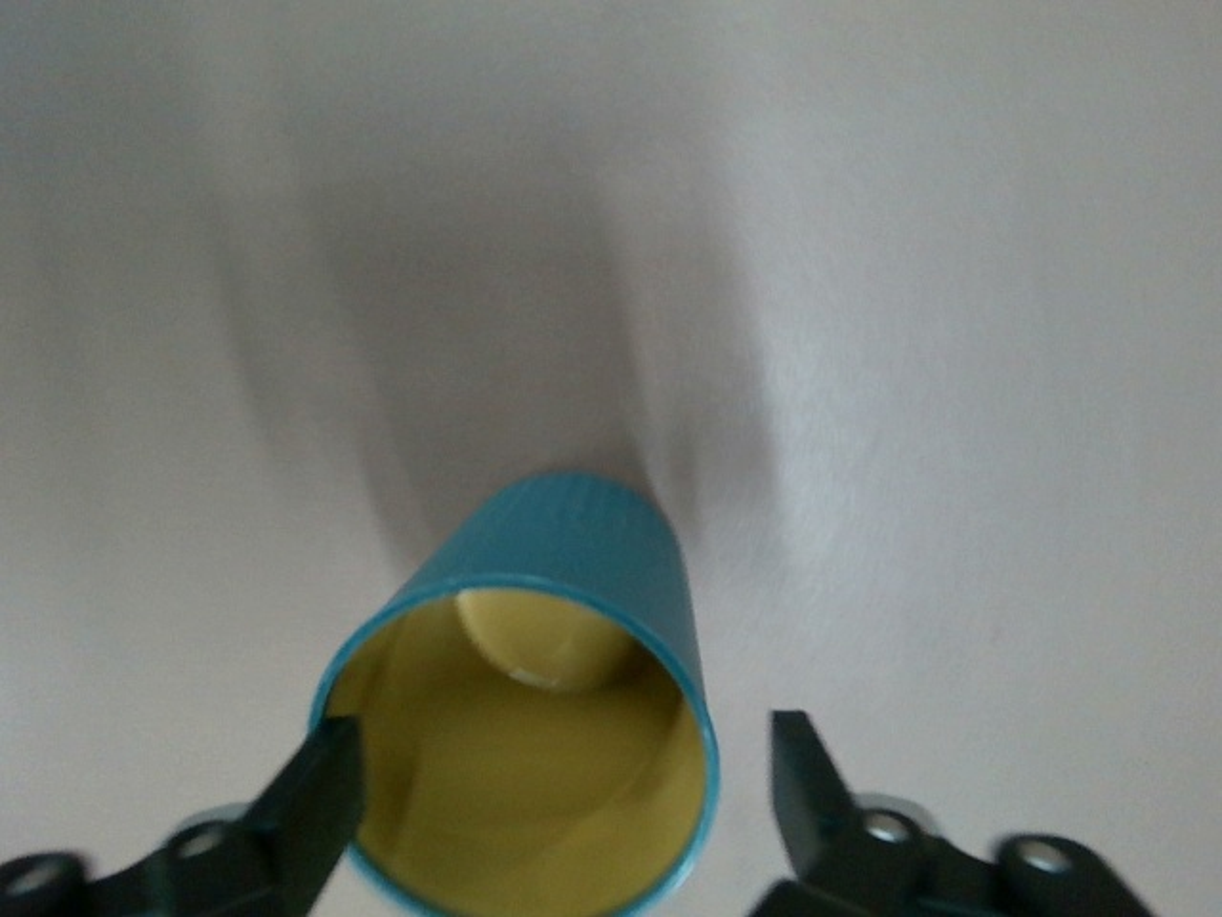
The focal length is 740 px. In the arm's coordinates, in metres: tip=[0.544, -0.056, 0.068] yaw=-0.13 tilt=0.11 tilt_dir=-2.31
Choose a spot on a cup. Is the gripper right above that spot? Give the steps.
Cup: pixel (524, 688)
Where the gripper would land: (590, 620)
Gap right in the image ≈ -0.019 m
Gap up in the image ≈ -0.019 m
Image right, in the arm's axes = (cos(yaw), sin(yaw)) = (cos(-0.13), sin(-0.13)) = (0.992, -0.130)
Image up, in the arm's axes = (-sin(yaw), cos(yaw)) = (0.130, 0.992)
Move = gap right × image right + gap up × image up = -0.019 × (0.992, -0.130) + (-0.019) × (0.130, 0.992) = (-0.021, -0.016) m
Goal = tip + move = (0.544, -0.056) + (-0.021, -0.016) = (0.523, -0.072) m
Length of the move = √((-0.021)² + (-0.016)²) = 0.026 m
Lined up (within 0.02 m)? 0.026 ≥ 0.02, so no
